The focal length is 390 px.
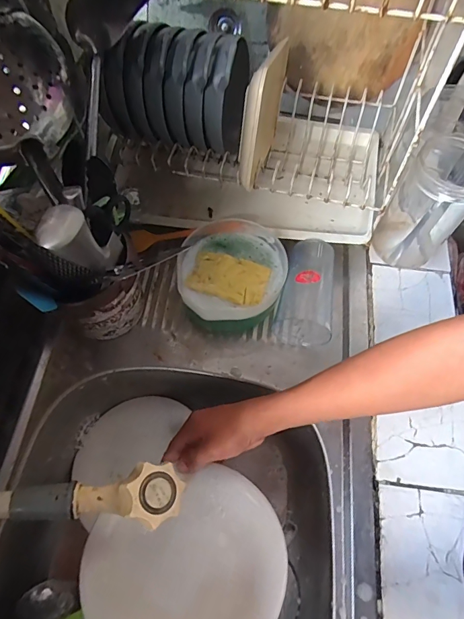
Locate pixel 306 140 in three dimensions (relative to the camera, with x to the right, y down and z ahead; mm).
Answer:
(127, -286, 661)

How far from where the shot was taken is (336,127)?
0.654 metres

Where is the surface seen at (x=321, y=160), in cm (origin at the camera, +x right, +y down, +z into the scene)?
(14.6, -24.3, 63.8)

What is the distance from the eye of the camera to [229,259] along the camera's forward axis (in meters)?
0.534

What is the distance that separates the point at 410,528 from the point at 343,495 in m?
0.078

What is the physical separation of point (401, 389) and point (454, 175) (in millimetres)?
308

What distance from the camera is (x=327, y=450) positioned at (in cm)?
47.9

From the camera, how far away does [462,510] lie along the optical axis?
447 mm

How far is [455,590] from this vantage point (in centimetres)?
41.8

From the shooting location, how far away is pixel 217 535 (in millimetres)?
413

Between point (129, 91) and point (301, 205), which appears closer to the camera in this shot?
point (129, 91)

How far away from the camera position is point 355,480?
1.507 ft

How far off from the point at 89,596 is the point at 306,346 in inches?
14.09

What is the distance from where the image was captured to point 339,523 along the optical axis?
1.463ft

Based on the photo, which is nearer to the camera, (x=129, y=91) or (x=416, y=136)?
(x=416, y=136)

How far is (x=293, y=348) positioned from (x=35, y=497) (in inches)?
13.29

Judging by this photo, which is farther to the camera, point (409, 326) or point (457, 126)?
point (457, 126)

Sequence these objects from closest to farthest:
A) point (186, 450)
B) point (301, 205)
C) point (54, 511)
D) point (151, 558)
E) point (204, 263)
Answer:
point (54, 511) → point (151, 558) → point (186, 450) → point (204, 263) → point (301, 205)

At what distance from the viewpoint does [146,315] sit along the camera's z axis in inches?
22.01

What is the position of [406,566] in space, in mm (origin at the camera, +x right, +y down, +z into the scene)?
(189, 278, 424)

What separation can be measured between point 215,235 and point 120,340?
0.200 metres

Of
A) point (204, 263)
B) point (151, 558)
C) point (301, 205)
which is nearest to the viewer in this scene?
point (151, 558)

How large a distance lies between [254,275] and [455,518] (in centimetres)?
36.9
